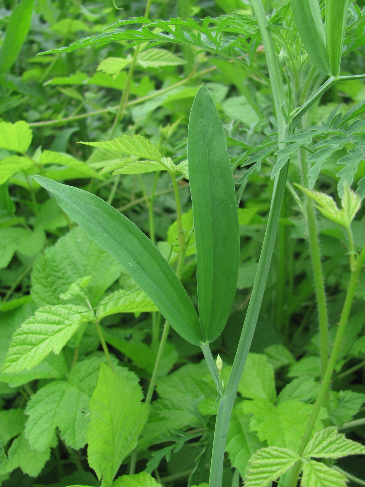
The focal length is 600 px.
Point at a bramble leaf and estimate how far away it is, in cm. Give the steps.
Location: (131, 146)
Endpoints: (78, 143), (159, 151)
Apparent span = √((159 - 78)² + (151 - 143)²) = 81 px
Physical span ≈ 3.3 cm
Depth = focal length × physical span / apparent span = 600 × 3.3 / 81 = 24.4 cm
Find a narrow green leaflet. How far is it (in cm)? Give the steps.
Location: (212, 215)
Endpoints: (203, 86), (218, 334)
Apparent span = √((218 - 203)² + (334 - 86)²) = 248 px
Physical span ≈ 9.5 cm
Depth = focal length × physical span / apparent span = 600 × 9.5 / 248 = 23.0 cm
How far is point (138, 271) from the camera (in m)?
0.229
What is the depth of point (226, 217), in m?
0.229
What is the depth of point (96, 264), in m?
0.335
